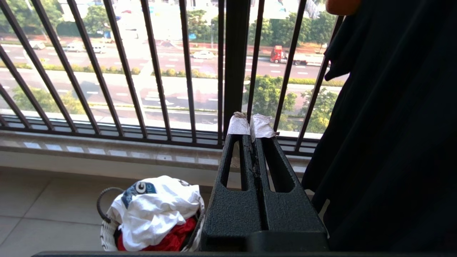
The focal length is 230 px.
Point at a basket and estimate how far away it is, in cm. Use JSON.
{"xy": [110, 225], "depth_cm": 90.9}
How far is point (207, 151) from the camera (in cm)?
123.1
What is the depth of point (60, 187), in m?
1.368
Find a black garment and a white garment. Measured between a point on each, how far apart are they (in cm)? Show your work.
Black garment: at (407, 213), depth ~ 37.6 cm
White garment: at (162, 203), depth ~ 84.1 cm
Gap across the image ~ 54.6 cm
Depth gap = 84.1 - 37.6 = 46.5 cm
Total distance = sqrt(gap across the image**2 + depth gap**2) = sqrt(54.6**2 + 46.5**2) = 71.7 cm
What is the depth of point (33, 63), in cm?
97.2
